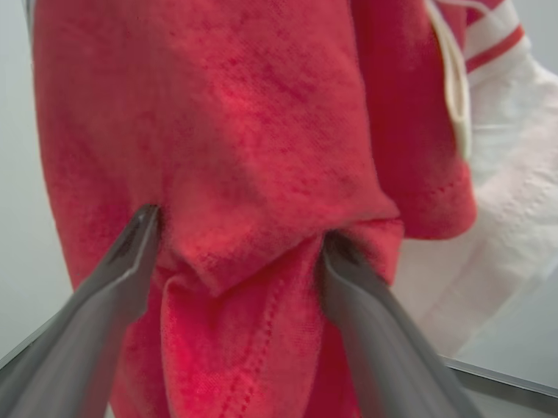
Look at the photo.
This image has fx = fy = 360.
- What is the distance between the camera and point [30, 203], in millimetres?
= 567
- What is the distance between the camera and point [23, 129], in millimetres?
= 521
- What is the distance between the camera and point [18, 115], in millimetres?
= 506
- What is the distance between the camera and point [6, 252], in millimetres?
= 544
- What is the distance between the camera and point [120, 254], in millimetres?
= 85
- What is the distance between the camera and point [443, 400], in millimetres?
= 62
